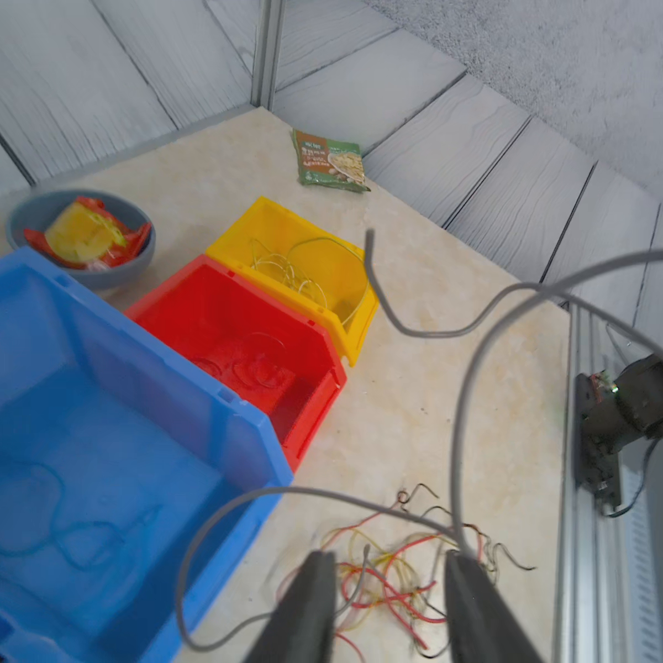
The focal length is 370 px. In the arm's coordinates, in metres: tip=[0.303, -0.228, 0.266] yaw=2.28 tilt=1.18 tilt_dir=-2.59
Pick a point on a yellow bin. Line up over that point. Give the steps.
Yellow bin: pixel (306, 266)
Going straight down, the gripper lands at: (262, 634)
Gap right in the image ≈ -0.017 m (measured parallel to the ground, though from here the point appears right of the landing spot)
Gap up in the image ≈ 0.350 m
Image right, in the arm's axes = (cos(yaw), sin(yaw)) = (cos(2.28), sin(2.28)) = (-0.651, 0.759)
Image up, in the arm's axes = (-sin(yaw), cos(yaw)) = (-0.759, -0.651)
Move = gap right · image right + gap up · image up = -0.017 · (-0.651, 0.759) + 0.350 · (-0.759, -0.651) = (-0.255, -0.241) m
Target = tip + move = (0.303, -0.228) + (-0.255, -0.241) = (0.048, -0.469) m
Length of the move = √((-0.255)² + (-0.241)²) = 0.351 m
Lined up before moving (within 0.02 m)? 0.351 ≥ 0.02, so no
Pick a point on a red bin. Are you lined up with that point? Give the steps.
Red bin: pixel (258, 346)
Going straight down, the gripper lands at: (262, 634)
Gap right in the image ≈ -0.050 m
Gap up in the image ≈ 0.232 m
Image right, in the arm's axes = (cos(yaw), sin(yaw)) = (cos(2.28), sin(2.28)) = (-0.651, 0.759)
Image up, in the arm's axes = (-sin(yaw), cos(yaw)) = (-0.759, -0.651)
Move = gap right · image right + gap up · image up = -0.050 · (-0.651, 0.759) + 0.232 · (-0.759, -0.651) = (-0.144, -0.189) m
Target = tip + move = (0.303, -0.228) + (-0.144, -0.189) = (0.159, -0.417) m
Length of the move = √((-0.144)² + (-0.189)²) = 0.238 m
Lined up (within 0.02 m)? 0.238 ≥ 0.02, so no
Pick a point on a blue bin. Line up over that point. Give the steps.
Blue bin: pixel (44, 452)
Going straight down, the gripper lands at: (262, 634)
Gap right in the image ≈ -0.184 m
Gap up in the image ≈ 0.103 m
Image right, in the arm's axes = (cos(yaw), sin(yaw)) = (cos(2.28), sin(2.28)) = (-0.651, 0.759)
Image up, in the arm's axes = (-sin(yaw), cos(yaw)) = (-0.759, -0.651)
Move = gap right · image right + gap up · image up = -0.184 · (-0.651, 0.759) + 0.103 · (-0.759, -0.651) = (0.042, -0.207) m
Target = tip + move = (0.303, -0.228) + (0.042, -0.207) = (0.345, -0.435) m
Length of the move = √(0.042² + (-0.207)²) = 0.211 m
Lined up before moving (within 0.02 m)? 0.211 ≥ 0.02, so no
